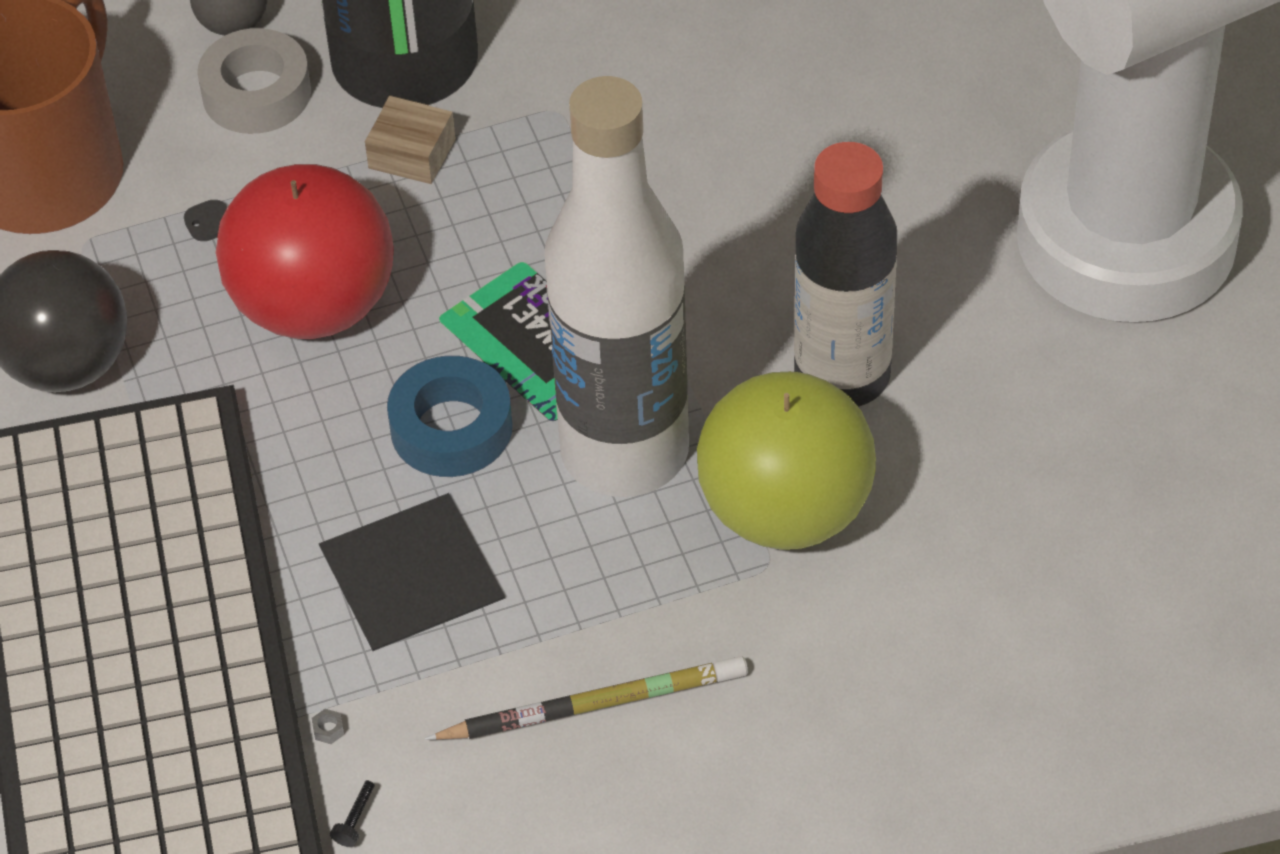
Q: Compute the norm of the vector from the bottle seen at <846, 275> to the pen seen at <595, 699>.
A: 0.22 m.
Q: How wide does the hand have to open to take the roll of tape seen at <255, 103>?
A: 0.05 m.
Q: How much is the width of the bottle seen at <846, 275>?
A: 0.04 m.
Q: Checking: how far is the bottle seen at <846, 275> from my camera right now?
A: 1.47 m.
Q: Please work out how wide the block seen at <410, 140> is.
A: 0.04 m.
